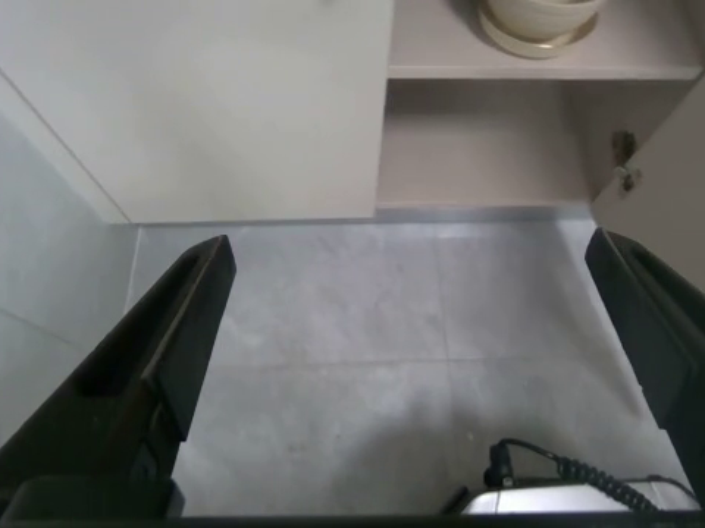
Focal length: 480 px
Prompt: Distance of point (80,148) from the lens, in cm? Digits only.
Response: 62.5

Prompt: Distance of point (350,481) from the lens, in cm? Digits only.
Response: 74.7

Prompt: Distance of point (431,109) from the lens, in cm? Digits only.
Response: 85.3

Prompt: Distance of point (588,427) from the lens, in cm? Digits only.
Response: 77.4

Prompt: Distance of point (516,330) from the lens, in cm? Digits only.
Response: 84.1

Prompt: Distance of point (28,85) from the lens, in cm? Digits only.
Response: 52.8

